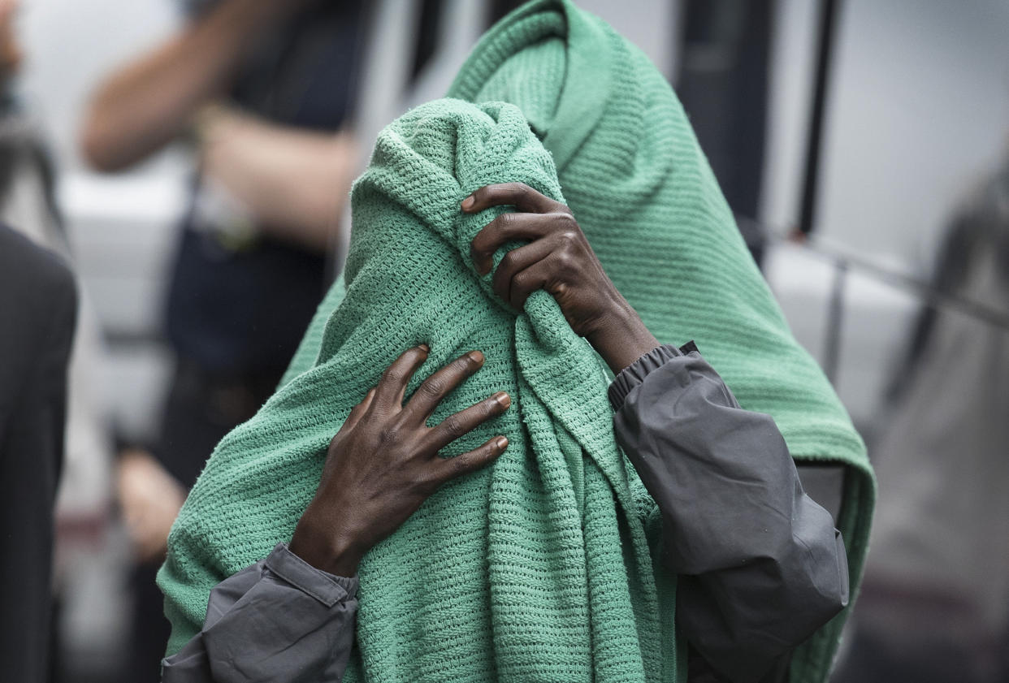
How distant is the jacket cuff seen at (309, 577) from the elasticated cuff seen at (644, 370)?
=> 0.32 m.
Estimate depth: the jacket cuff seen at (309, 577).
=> 1.41 m.
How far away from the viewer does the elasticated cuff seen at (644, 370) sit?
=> 1.42 m.
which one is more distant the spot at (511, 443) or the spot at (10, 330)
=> The spot at (10, 330).
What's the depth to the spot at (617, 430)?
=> 1.43 m.
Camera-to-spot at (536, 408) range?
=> 1.44 m.
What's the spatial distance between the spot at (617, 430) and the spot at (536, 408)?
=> 0.07 m.
